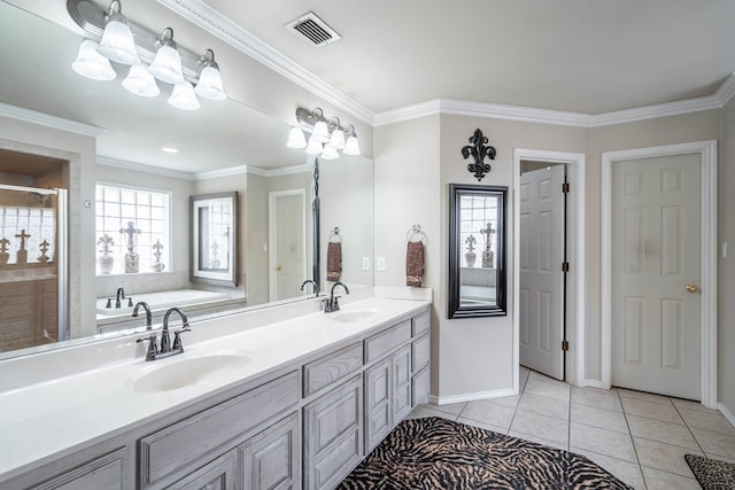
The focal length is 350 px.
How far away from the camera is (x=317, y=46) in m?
2.01

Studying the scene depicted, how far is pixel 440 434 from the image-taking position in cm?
234

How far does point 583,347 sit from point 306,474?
2.75m

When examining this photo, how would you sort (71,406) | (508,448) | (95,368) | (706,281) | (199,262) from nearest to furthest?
(71,406)
(95,368)
(199,262)
(508,448)
(706,281)

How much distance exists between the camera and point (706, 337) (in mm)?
2742

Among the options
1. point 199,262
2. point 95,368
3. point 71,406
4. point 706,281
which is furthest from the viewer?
point 706,281

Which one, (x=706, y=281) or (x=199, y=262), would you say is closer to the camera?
(x=199, y=262)

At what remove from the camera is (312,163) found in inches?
97.9

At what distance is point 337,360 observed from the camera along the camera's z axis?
1736 mm

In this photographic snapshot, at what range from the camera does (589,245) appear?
311 centimetres

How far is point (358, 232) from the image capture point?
2.94 meters

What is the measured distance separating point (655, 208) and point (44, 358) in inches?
159

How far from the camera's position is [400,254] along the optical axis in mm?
2953

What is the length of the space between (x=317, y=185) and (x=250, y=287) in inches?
36.5

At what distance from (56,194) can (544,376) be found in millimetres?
3843

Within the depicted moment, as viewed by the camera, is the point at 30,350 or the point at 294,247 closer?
the point at 30,350

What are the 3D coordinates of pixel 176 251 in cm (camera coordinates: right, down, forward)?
(-92, 3, 167)

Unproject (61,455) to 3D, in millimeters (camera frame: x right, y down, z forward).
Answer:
(-710, 488, 804)

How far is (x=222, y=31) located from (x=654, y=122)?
3.34 meters

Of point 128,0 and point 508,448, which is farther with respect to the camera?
point 508,448

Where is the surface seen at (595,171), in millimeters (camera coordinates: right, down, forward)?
(2038, -657, 3098)

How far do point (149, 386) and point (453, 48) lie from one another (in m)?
2.28

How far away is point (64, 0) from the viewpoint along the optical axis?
1.27 meters
